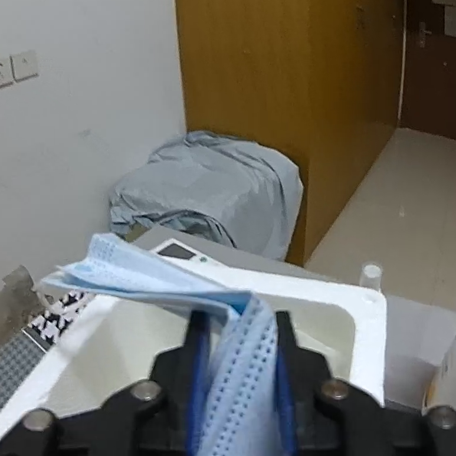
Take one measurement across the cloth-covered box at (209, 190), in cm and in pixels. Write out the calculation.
True size ~ 69.5 cm
Opposite edges: (123, 176), (301, 205)
Size in pixels = sqrt((301 - 123)**2 + (205 - 176)**2) = 180 px
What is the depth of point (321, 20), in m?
1.173
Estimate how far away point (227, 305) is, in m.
0.110
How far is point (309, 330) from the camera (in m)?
0.210
